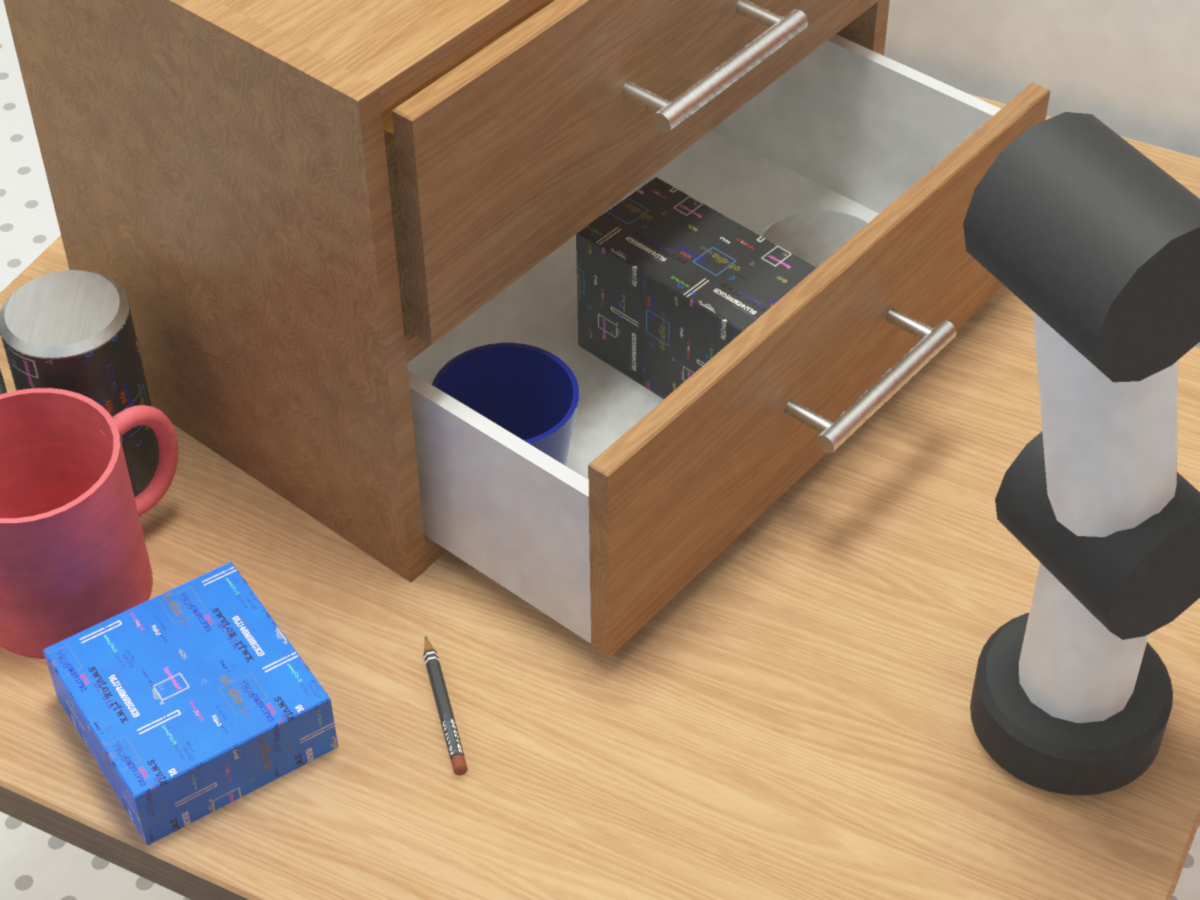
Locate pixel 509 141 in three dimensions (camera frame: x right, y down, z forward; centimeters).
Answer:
(-4.1, -14.1, 98.0)

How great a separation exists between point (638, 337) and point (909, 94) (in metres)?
0.219

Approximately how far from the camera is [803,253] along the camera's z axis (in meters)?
1.224

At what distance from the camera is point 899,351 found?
1.178 metres

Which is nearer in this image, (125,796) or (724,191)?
(125,796)

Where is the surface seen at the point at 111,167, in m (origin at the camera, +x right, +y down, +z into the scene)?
(-0.246, -0.142, 1.078)

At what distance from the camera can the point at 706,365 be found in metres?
1.022

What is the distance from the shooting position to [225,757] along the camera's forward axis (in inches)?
39.38

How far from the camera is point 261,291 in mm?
1048

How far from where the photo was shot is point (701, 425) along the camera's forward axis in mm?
1024

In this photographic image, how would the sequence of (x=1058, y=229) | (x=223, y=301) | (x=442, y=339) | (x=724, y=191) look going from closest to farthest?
(x=1058, y=229)
(x=223, y=301)
(x=442, y=339)
(x=724, y=191)

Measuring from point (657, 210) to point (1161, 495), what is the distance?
14.72 inches

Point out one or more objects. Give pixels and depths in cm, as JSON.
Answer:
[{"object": "mug", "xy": [80, 539], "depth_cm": 103.8}]

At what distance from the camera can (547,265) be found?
127.2 centimetres

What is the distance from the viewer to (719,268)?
1.140 meters

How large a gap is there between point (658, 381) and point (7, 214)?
4.316ft

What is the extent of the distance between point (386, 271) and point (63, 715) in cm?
28.6

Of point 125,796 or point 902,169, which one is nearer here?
point 125,796
